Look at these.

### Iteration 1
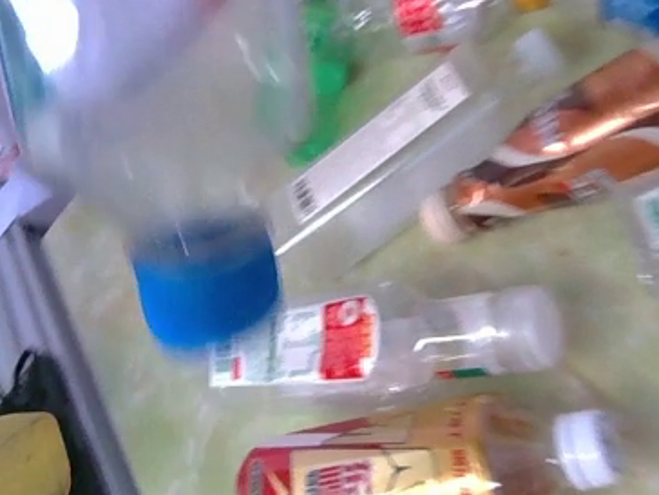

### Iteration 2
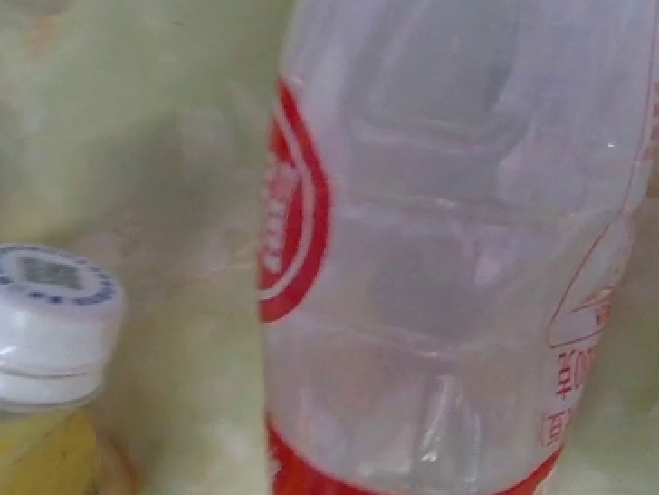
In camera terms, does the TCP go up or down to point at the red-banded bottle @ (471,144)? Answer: up
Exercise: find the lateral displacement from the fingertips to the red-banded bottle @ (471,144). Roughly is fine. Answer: 9 millimetres right
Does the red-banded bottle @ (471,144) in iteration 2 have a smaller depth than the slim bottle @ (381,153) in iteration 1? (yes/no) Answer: yes
